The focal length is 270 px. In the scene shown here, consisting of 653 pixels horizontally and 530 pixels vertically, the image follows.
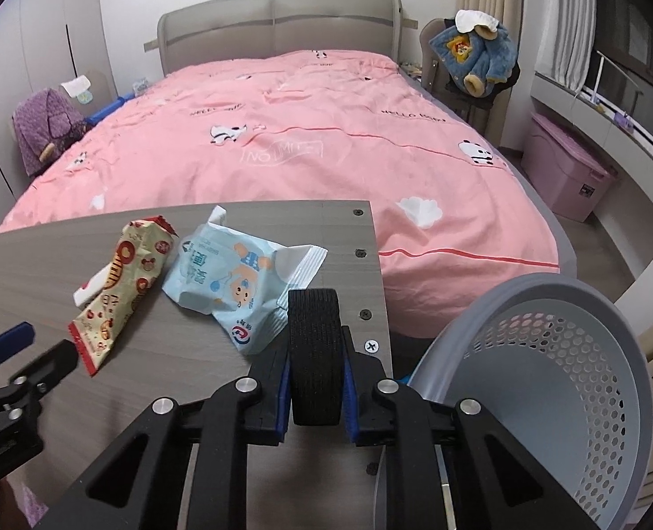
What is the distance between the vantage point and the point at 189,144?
0.47m

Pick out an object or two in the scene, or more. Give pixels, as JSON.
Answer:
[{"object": "black ring", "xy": [315, 346]}, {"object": "basket", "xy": [583, 367]}]

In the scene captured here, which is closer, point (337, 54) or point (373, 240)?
point (373, 240)

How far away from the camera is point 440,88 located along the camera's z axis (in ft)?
3.91

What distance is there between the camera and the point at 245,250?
146 millimetres

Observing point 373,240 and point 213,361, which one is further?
point 373,240

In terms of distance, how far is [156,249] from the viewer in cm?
16.7

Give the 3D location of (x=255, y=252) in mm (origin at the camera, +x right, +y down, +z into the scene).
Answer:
(-38, -7, 143)

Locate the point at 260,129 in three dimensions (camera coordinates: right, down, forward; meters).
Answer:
(-0.126, -0.262, 0.470)

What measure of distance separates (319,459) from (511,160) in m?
2.23

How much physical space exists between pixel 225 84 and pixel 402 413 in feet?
4.03

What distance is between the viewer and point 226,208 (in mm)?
233

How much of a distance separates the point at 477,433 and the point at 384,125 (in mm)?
582

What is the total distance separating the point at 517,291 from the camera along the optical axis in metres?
0.14

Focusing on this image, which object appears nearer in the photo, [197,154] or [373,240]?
[373,240]

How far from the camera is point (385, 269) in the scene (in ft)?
1.06

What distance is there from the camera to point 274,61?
4.362 ft

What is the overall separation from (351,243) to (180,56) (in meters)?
2.31
